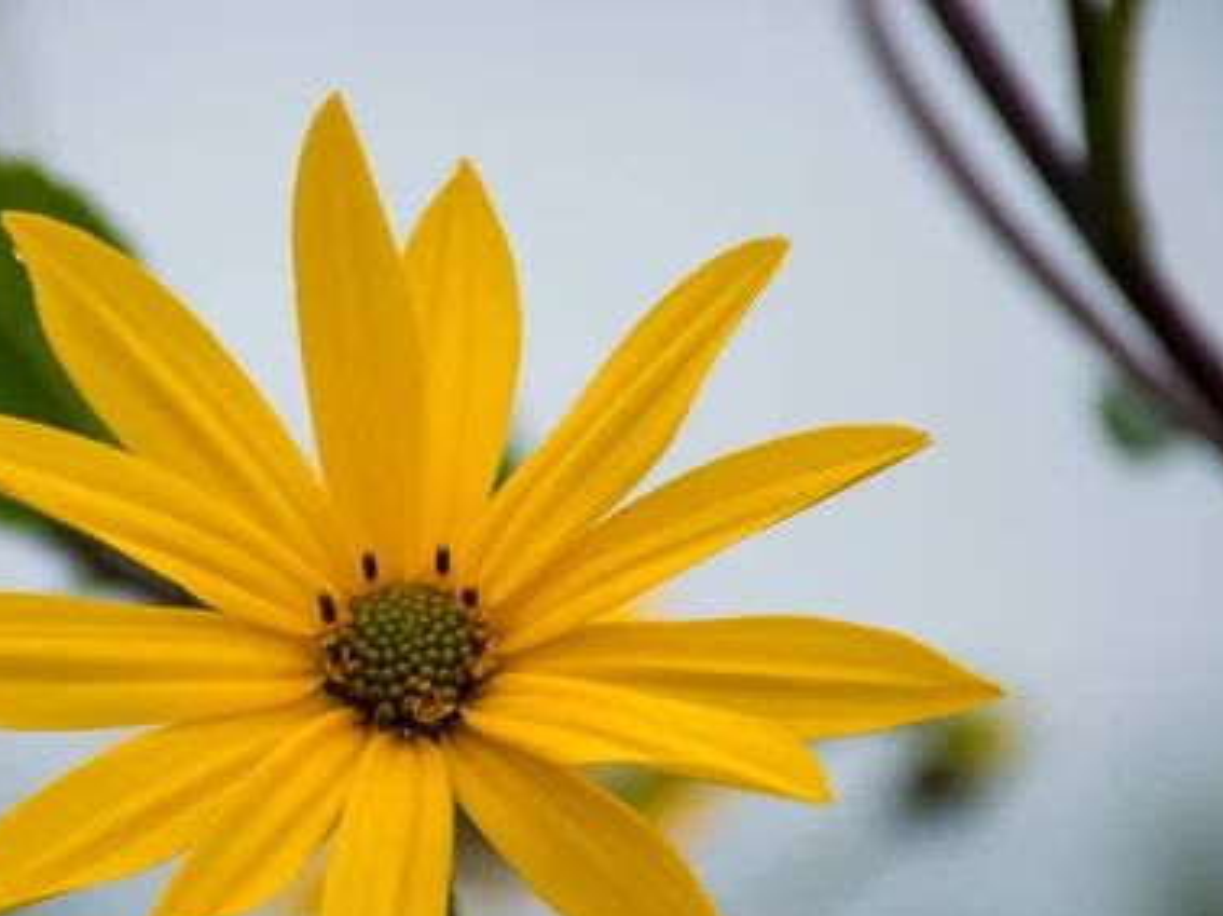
Between the spot at <732, 739> and the yellow petal at <66, 665>, how far is it? I need it in inches.
1.7 in.
Estimate depth: the flower disc florets at <409, 655>. I need it in inches.
8.3 in.
depth of the yellow petal at <66, 665>
I need it in inches.
7.9 in.
How far away from the viewer does the yellow flower at <383, 613> sit? I need it in inches.
8.5 in.
